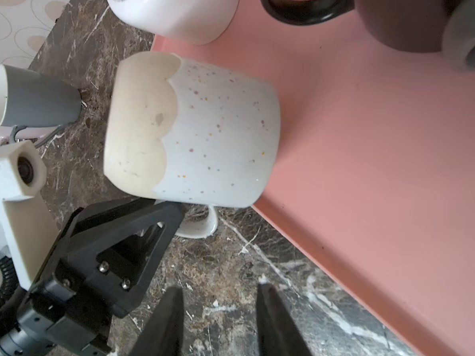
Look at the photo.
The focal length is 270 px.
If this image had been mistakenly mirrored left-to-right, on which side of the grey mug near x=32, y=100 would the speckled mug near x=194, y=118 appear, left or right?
Left
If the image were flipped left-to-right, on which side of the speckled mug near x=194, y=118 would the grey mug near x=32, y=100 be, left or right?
Right
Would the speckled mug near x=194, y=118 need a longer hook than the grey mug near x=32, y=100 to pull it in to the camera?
No
